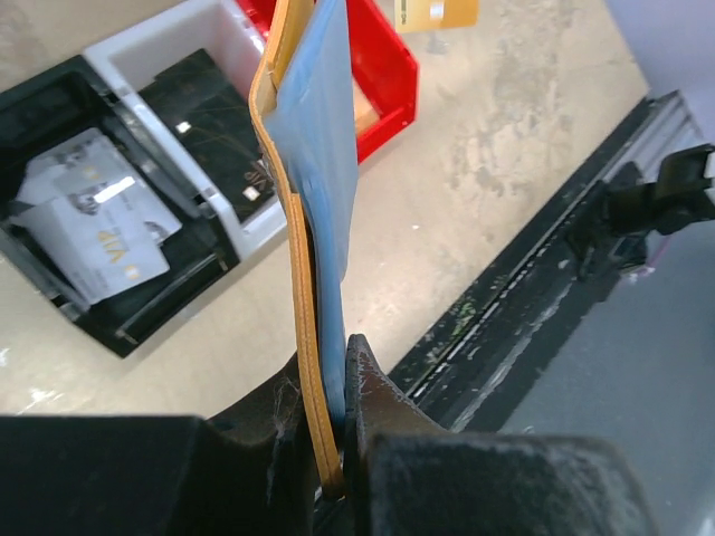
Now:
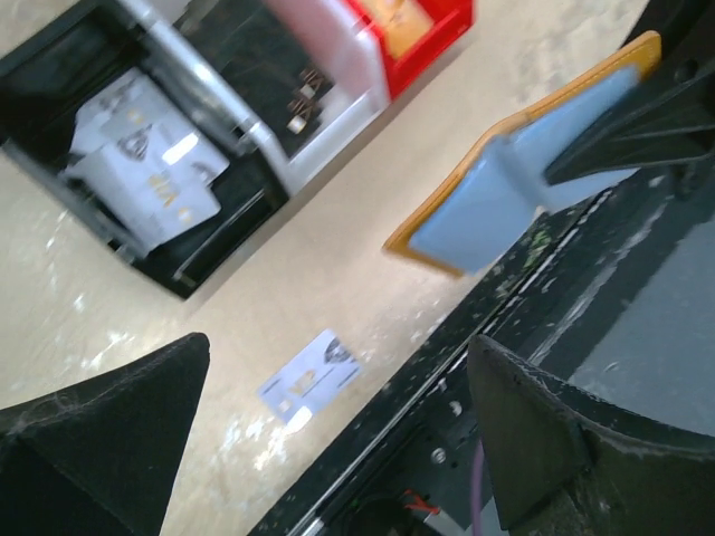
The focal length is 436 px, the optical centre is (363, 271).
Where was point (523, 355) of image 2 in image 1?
[449, 420]
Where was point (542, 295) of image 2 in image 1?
[467, 362]
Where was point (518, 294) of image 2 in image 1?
[447, 360]
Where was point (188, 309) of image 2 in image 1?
[124, 368]
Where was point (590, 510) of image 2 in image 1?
on the gripper
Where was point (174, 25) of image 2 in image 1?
[140, 94]
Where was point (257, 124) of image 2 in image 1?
[217, 193]
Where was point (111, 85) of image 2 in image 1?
[68, 141]
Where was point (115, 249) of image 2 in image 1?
[58, 305]
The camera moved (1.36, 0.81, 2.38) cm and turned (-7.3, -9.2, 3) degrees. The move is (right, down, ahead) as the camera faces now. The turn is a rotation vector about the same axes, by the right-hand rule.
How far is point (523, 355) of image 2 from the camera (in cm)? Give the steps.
Same point in image 1: (449, 420)
Lens distortion: small
With the camera's turn undone = (449, 420) rotated by (7.3, 9.2, -3) degrees = (527, 359)
Shift in x = 527 − 523 = 4 px, too small to triangulate
Depth ≈ 45.5 cm
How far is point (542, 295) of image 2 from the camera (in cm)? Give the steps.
Same point in image 1: (467, 362)
Lens distortion: small
With the camera's turn undone = (467, 362) rotated by (7.3, 9.2, -3) degrees = (545, 301)
Shift in y = 301 − 295 = 6 px, too small to triangulate
Depth ≈ 46.3 cm
